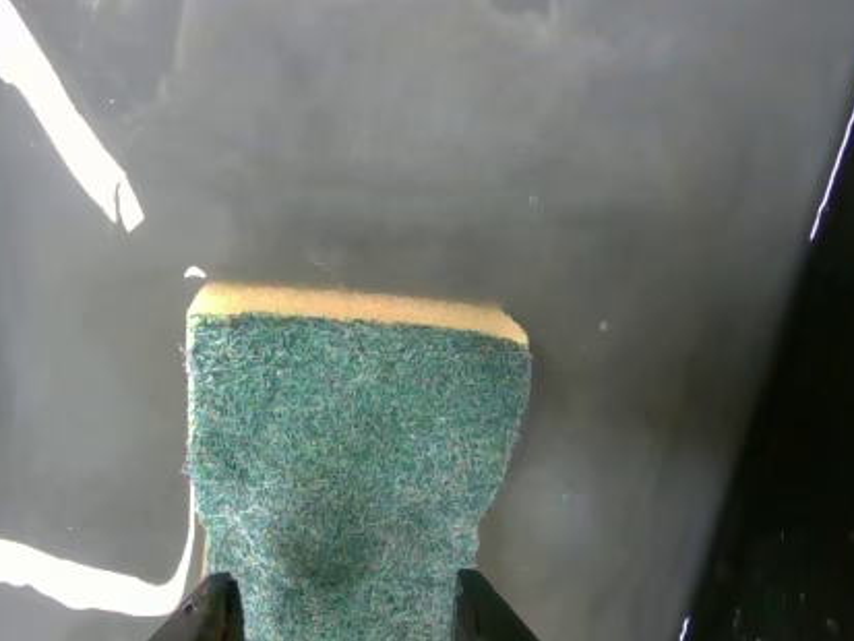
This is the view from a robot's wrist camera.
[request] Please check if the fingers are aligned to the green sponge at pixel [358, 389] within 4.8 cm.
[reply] Yes.
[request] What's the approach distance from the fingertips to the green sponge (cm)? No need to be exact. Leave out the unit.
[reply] 2
